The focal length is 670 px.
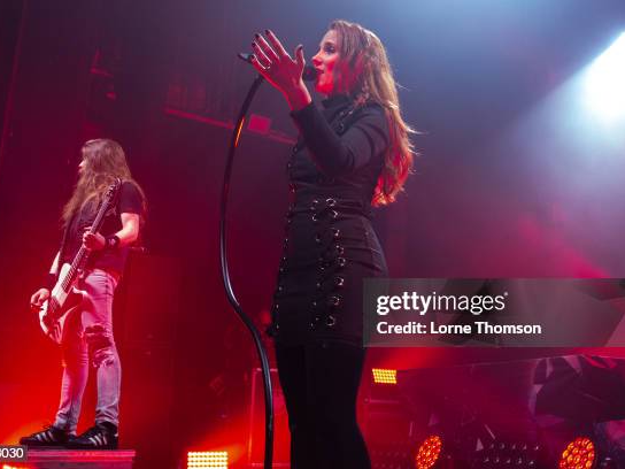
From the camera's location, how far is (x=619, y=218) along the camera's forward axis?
18.3 feet

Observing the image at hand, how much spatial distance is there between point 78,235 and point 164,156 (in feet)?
3.78

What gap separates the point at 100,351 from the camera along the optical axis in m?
3.37

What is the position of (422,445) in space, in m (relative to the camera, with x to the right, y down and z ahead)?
(0.61, 1.17, 3.73)

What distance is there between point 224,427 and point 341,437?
10.7 ft

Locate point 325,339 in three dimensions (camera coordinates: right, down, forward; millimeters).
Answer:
(26, 205, 1308)

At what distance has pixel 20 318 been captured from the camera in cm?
360

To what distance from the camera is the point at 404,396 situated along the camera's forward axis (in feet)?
13.1

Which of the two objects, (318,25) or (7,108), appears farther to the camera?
(318,25)

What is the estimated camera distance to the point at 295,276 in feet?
4.61

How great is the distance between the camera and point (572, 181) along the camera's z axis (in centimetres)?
568

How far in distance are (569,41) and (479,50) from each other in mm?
692

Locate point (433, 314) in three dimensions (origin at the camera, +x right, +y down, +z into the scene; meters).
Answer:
(0.94, 0.62, 5.21)

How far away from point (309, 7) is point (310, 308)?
149 inches

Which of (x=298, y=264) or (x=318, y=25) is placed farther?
(x=318, y=25)

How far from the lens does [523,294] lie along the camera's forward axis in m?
4.73

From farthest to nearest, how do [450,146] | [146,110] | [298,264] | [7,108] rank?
[450,146]
[146,110]
[7,108]
[298,264]

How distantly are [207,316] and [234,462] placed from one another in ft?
3.14

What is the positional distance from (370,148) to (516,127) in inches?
179

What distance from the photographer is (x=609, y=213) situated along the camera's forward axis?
5649 millimetres

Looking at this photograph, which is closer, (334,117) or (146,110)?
(334,117)

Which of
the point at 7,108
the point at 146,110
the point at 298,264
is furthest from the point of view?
the point at 146,110

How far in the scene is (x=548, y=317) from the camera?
4.36m
